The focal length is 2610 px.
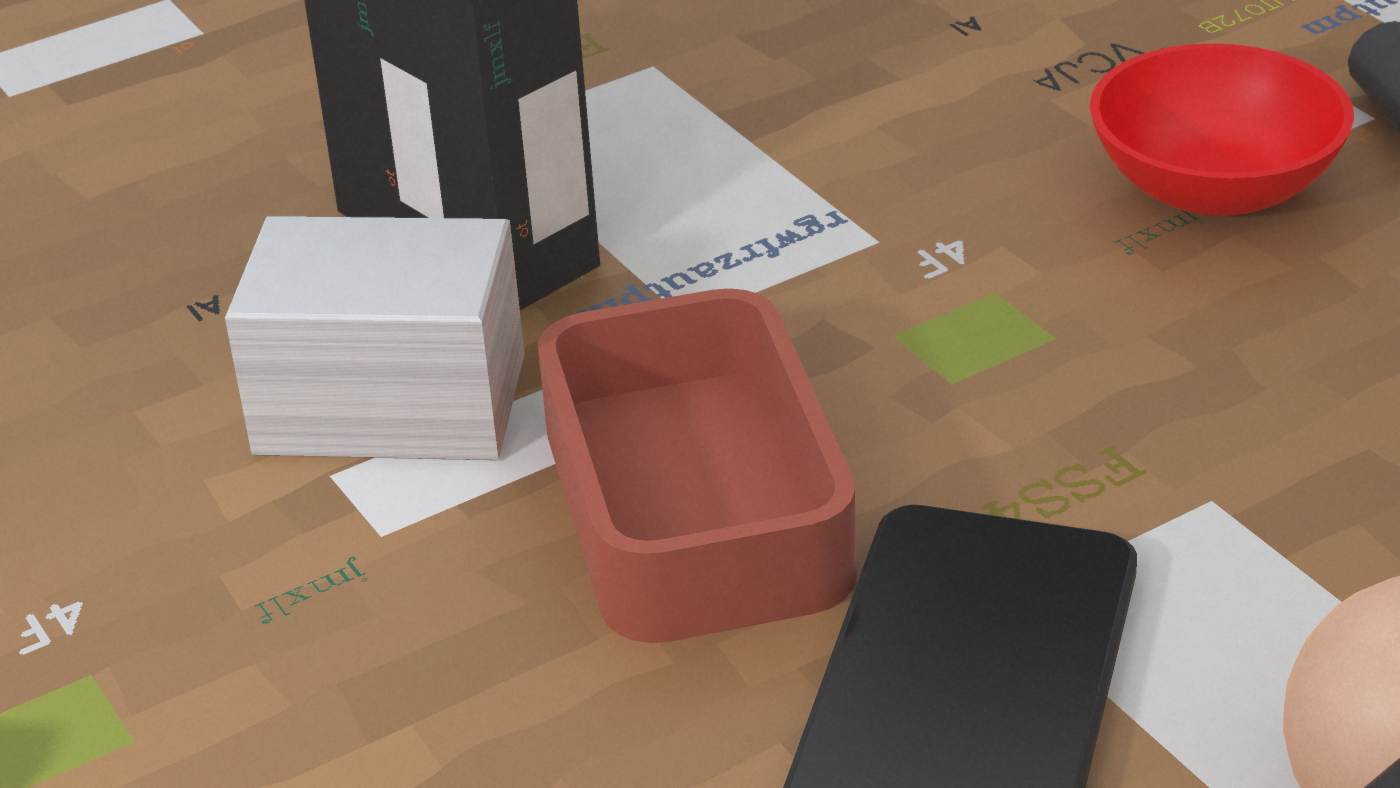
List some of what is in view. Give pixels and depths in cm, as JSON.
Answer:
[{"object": "bowl", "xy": [1220, 125], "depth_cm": 83.7}, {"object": "tray", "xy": [696, 460], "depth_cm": 71.9}]

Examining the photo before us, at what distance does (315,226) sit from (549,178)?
0.241ft

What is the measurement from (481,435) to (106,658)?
0.120 m

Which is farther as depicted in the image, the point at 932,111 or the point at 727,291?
the point at 932,111

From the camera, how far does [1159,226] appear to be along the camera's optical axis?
0.804 meters

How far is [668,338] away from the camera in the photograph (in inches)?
29.01

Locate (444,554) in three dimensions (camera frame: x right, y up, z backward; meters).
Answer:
(-0.068, -0.043, -0.697)

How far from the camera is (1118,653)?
25.72 inches

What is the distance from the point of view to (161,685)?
66.1 centimetres

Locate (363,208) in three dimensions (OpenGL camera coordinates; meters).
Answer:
(-0.106, 0.058, -0.819)

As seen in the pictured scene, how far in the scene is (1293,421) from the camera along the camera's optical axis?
0.724 metres

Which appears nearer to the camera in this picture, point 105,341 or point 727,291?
point 727,291

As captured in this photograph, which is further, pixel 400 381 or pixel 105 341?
pixel 105 341

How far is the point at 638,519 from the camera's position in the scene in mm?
700

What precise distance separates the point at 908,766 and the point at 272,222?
252 mm

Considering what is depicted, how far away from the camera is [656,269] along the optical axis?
0.799m

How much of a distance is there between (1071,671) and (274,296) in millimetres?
239

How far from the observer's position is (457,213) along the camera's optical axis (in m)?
0.776
